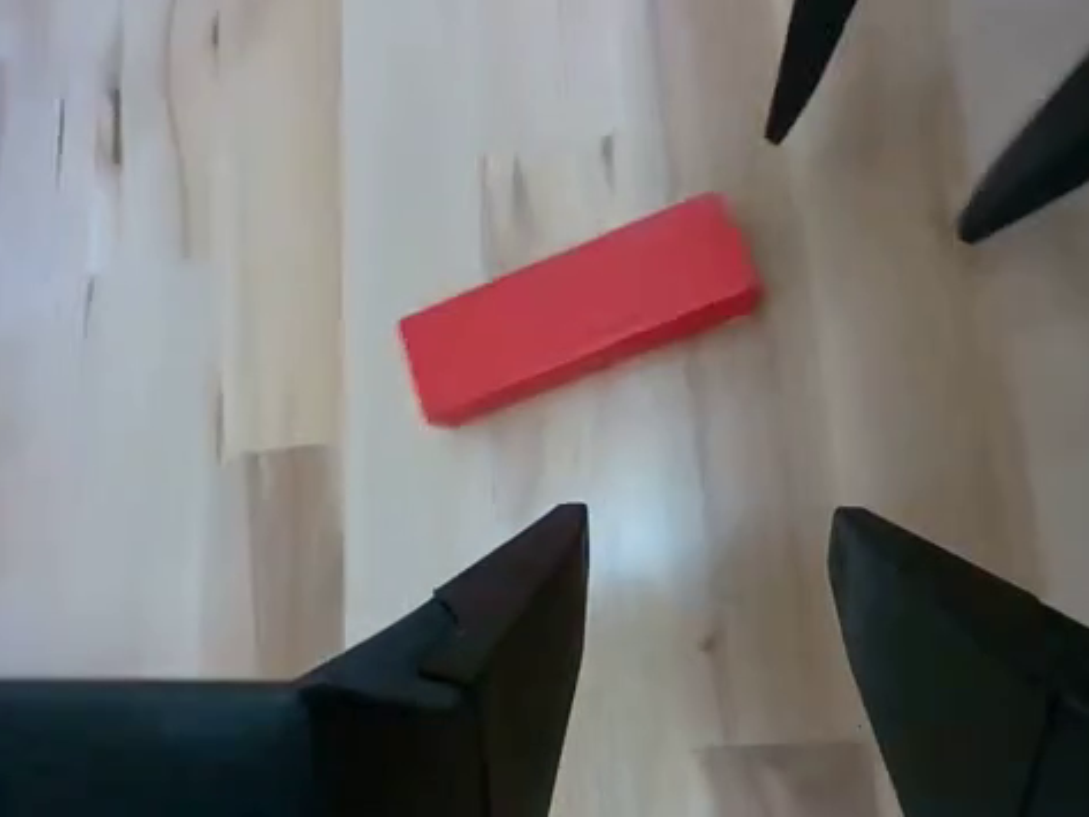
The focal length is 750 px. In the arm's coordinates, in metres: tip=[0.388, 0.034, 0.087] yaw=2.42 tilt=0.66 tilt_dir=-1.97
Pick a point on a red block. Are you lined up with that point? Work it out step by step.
Red block: pixel (652, 284)
Where the gripper would land if lowered vertically: (764, 571)
Error right in the image ≈ -0.023 m
Error up in the image ≈ 0.068 m
Image right, in the arm's axes = (cos(yaw), sin(yaw)) = (cos(2.42), sin(2.42)) = (-0.751, 0.661)
Image up, in the arm's axes = (-sin(yaw), cos(yaw)) = (-0.661, -0.751)
Move = error right × image right + error up × image up = -0.023 × (-0.751, 0.661) + 0.068 × (-0.661, -0.751) = (-0.028, -0.066) m
Target = tip + move = (0.388, 0.034) + (-0.028, -0.066) = (0.360, -0.032) m
Length of the move = √((-0.028)² + (-0.066)²) = 0.072 m
Lined up (within 0.02 m)? 0.072 ≥ 0.02, so no
